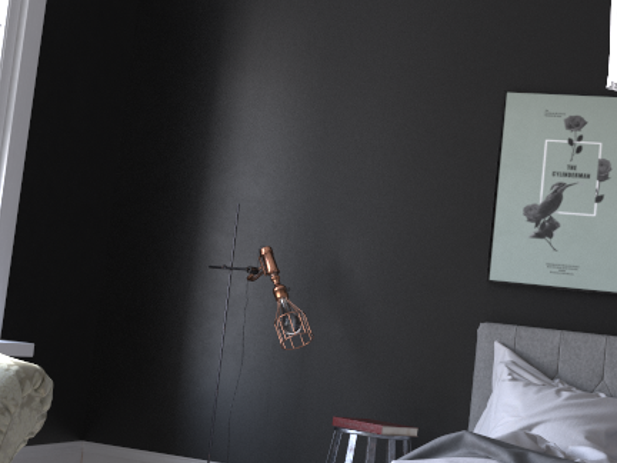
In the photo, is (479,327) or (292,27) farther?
(292,27)

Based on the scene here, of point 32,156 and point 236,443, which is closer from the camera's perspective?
point 32,156

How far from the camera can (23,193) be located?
6.69 meters

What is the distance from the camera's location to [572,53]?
7098 millimetres

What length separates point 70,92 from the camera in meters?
7.11

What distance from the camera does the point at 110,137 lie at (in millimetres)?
7661

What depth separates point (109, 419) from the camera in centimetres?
761

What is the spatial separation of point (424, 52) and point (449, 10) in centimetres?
27

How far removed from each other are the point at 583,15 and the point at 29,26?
3.04 m

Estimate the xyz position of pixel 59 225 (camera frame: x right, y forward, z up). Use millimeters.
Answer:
(-1416, 7118, 36)

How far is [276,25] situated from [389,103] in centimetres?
86

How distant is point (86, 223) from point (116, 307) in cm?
58

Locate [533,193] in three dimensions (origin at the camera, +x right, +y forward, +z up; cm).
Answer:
(122, 702, 21)

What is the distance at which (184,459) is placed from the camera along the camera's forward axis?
745 cm

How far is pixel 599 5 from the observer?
709 centimetres

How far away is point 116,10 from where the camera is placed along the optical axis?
24.9ft

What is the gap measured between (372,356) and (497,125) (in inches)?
58.2

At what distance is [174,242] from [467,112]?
1900 millimetres

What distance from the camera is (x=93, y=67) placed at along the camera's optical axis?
7.36 meters

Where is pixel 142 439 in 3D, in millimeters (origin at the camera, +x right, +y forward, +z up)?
(-993, 7542, -1237)

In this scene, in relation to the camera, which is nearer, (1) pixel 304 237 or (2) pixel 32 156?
(2) pixel 32 156
